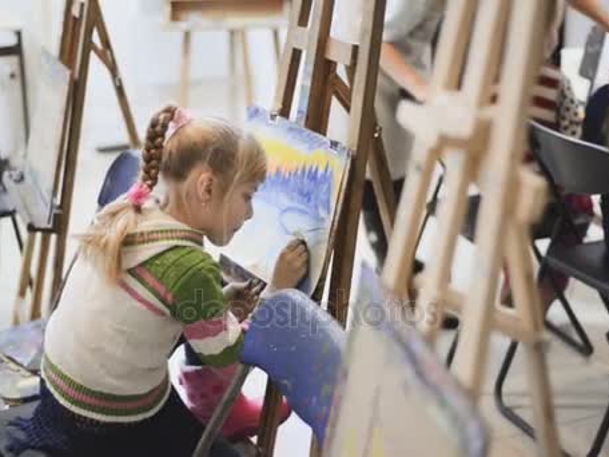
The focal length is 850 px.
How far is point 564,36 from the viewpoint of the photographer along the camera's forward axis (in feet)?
14.1

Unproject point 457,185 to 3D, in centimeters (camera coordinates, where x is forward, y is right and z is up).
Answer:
(81, 15, 4)

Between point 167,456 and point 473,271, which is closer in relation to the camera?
point 473,271

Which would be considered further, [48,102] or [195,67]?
[195,67]

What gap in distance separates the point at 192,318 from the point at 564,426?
4.22 ft

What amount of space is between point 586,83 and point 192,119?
2041mm

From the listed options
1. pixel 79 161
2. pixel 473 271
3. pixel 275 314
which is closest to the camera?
pixel 473 271

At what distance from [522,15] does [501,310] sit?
0.30 metres

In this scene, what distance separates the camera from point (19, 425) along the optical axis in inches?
58.6

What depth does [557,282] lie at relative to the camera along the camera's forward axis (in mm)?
2491

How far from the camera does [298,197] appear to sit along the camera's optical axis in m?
1.63

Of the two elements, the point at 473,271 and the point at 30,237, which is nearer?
the point at 473,271

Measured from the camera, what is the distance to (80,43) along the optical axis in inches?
88.1

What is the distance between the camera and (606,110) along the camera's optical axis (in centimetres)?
217

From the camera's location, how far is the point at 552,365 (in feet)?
8.21

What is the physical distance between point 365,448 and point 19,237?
203 cm

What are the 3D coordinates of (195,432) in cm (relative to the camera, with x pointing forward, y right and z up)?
(144, -18, -34)

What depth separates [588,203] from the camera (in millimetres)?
2549

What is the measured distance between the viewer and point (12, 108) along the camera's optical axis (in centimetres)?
410

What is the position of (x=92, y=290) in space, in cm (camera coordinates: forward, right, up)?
(135, -33, -10)

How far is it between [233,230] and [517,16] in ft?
2.63

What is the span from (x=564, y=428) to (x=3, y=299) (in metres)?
1.86

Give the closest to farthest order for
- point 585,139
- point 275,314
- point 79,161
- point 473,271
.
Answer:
point 473,271, point 275,314, point 585,139, point 79,161
